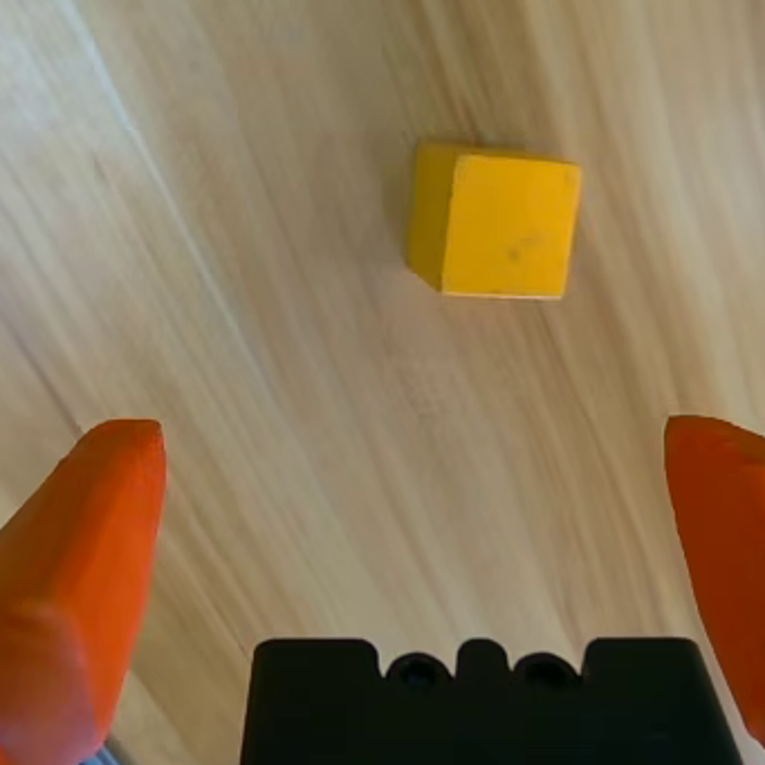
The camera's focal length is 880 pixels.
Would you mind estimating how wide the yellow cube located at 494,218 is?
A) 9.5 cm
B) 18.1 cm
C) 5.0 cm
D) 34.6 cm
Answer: C) 5.0 cm
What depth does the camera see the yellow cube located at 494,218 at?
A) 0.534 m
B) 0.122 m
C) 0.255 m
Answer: C) 0.255 m
